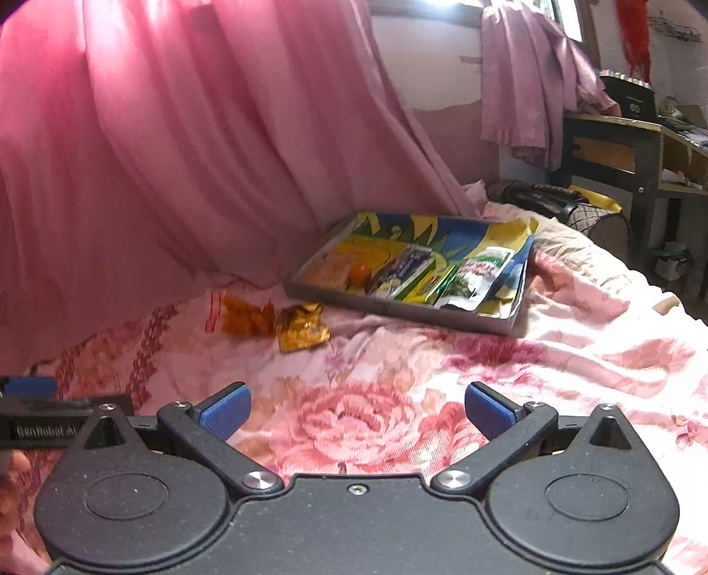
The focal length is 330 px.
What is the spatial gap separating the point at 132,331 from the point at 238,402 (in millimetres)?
487

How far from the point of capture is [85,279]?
515mm

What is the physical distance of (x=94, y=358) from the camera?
15.60 inches

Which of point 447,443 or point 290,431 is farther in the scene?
point 290,431

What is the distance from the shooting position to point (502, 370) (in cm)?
35.1

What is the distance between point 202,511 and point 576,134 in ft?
3.426

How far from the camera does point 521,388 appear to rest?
0.320m

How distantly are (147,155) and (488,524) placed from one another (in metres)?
0.649

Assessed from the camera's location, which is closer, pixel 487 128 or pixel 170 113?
pixel 170 113

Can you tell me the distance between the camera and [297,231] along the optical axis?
0.667 meters

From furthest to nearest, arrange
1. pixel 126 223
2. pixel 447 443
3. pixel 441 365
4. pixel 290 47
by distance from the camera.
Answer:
pixel 126 223, pixel 290 47, pixel 441 365, pixel 447 443

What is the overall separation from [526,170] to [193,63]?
2.949 ft

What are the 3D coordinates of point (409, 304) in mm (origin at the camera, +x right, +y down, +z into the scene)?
(66, 0, 415)

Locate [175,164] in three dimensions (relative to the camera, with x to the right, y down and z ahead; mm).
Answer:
(-333, -257, 498)

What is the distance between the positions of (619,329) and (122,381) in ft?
2.201

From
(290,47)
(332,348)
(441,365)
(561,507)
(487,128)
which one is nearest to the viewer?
(561,507)

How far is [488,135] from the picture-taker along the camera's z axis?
29.11 inches

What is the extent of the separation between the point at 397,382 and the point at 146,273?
21.54 inches

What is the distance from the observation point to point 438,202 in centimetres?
59.5

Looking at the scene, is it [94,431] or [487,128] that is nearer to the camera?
[94,431]

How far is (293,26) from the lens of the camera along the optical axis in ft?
1.436

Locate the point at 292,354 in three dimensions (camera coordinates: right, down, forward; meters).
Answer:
(-0.081, 0.062, 0.402)

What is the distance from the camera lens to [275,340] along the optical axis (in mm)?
430
